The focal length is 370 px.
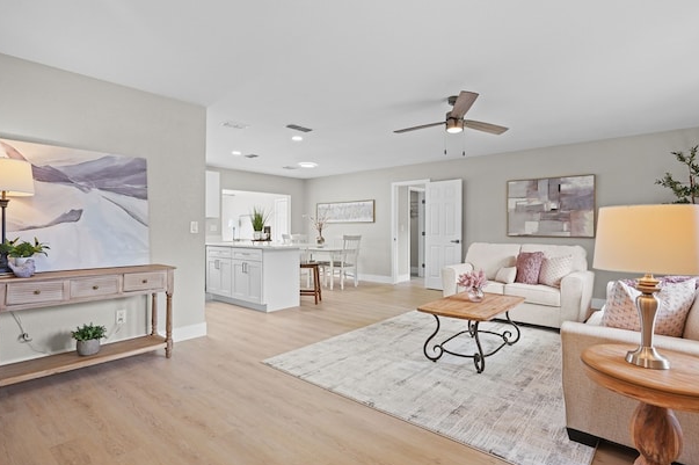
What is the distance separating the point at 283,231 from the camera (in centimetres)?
950

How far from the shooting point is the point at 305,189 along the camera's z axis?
937 centimetres

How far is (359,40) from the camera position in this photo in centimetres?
253

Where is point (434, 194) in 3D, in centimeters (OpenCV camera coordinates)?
(160, -72, 700)

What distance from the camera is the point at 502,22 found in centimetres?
229

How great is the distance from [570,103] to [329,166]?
463 centimetres

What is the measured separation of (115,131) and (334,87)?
6.55ft

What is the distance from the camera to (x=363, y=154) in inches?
253

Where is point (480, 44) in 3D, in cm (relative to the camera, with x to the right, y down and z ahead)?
(92, -131, 257)

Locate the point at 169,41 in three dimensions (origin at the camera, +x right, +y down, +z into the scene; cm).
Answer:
(-123, -131, 257)

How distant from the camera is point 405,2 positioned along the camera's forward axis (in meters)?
2.11

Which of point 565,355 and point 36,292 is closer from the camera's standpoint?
point 565,355

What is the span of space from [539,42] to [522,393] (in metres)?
2.42

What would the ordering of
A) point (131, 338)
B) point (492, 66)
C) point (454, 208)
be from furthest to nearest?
point (454, 208) > point (131, 338) > point (492, 66)

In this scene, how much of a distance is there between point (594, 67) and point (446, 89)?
1154 mm

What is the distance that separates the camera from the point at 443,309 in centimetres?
314

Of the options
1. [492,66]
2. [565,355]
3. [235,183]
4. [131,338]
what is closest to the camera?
[565,355]

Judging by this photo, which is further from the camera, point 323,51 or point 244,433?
point 323,51

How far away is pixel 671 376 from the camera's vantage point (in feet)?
4.51

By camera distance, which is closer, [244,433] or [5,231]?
[244,433]

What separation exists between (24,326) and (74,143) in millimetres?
1483

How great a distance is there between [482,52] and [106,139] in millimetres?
3213

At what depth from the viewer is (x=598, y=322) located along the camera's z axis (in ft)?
7.52
